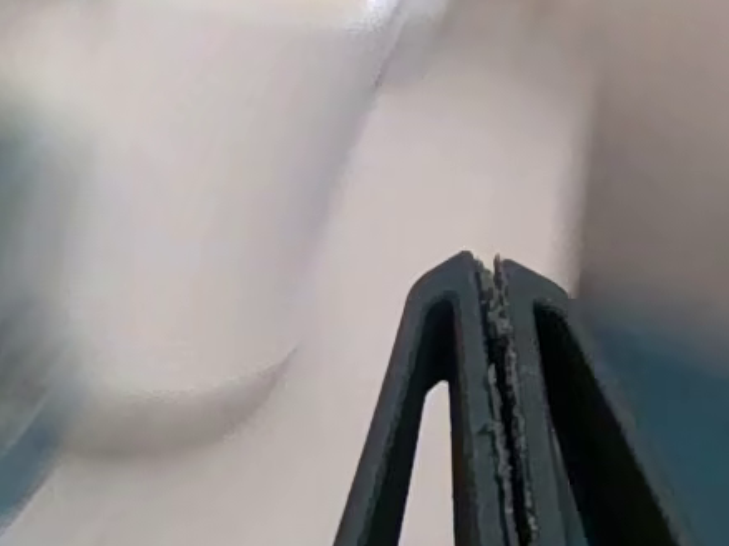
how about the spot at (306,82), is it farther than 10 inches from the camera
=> Yep.
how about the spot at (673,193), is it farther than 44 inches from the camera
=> Yep.
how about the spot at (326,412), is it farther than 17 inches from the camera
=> Yep.
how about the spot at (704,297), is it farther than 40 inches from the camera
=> Yep.
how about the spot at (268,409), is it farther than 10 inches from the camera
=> Yep.
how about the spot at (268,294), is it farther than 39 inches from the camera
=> Nope.
